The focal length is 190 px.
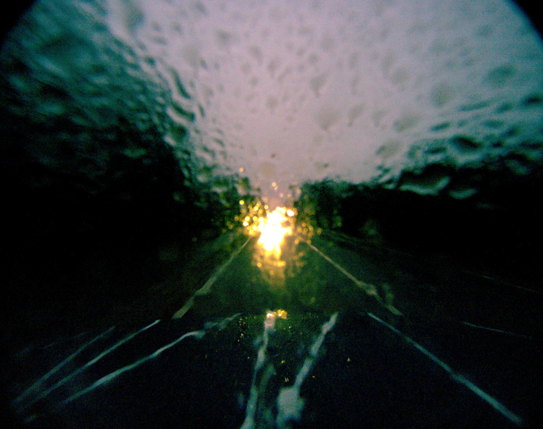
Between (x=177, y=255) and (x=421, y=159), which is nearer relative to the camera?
(x=177, y=255)

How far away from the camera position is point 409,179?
26.9 m

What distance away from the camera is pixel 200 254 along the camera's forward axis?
9.37m

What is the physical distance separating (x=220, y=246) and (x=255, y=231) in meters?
8.71

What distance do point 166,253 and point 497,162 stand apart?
28.4m

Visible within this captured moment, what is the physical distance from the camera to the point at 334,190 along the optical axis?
6033 cm

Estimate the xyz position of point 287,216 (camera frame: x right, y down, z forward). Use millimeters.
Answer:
(4808, -159, 60771)

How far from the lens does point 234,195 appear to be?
7457 centimetres

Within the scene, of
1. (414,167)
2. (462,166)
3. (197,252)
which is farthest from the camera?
(414,167)

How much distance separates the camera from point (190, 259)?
27.9ft

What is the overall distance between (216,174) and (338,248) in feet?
78.7

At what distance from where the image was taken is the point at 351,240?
1225cm

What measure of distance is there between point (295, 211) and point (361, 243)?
160 ft

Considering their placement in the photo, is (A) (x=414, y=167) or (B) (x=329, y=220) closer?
(B) (x=329, y=220)

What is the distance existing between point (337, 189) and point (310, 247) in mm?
55317

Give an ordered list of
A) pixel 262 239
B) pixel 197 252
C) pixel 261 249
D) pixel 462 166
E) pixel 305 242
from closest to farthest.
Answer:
pixel 261 249, pixel 197 252, pixel 305 242, pixel 262 239, pixel 462 166

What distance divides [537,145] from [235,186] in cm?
7283

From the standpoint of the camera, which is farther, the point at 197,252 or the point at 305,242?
the point at 305,242

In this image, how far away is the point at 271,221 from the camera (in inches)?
1171

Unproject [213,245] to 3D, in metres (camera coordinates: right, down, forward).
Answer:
(-3.76, 1.84, 12.13)

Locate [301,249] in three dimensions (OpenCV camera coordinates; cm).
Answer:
(138, 155, 901)

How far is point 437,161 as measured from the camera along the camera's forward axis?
4229 cm

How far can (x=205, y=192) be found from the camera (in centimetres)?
2818
